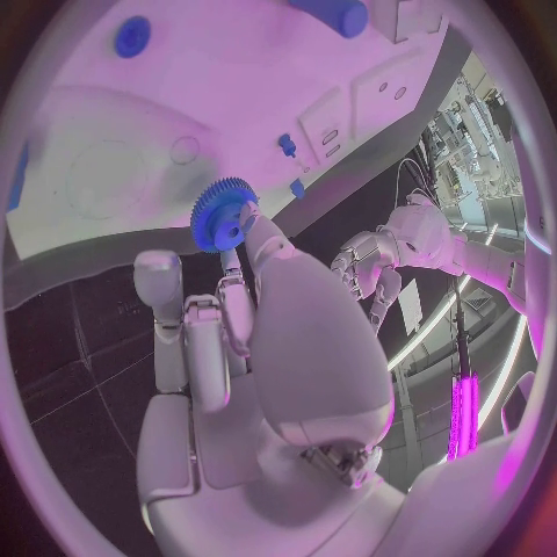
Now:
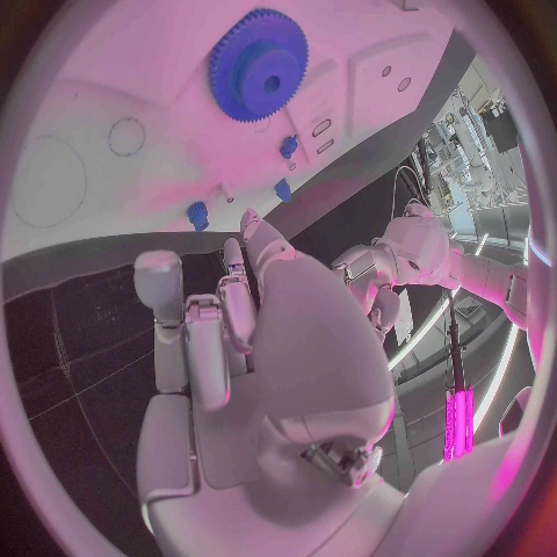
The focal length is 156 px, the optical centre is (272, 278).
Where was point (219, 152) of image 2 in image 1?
[249, 161]
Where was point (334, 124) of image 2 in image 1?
[341, 133]
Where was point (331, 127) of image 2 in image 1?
[338, 135]
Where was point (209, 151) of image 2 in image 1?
[242, 161]
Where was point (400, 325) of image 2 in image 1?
[409, 314]
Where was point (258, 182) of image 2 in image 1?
[276, 183]
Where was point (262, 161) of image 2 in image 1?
[281, 166]
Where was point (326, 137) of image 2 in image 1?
[334, 143]
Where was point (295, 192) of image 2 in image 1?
[307, 188]
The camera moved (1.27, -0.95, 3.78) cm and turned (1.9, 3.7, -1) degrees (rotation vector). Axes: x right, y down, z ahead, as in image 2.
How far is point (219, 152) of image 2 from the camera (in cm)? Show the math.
Same point in image 1: (249, 161)
Lens distortion: too large to triangulate
Depth by eye: about 11.3 cm
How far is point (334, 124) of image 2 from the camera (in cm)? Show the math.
Same point in image 1: (341, 133)
Lens distortion: too large to triangulate
Depth by eye: about 13.3 cm
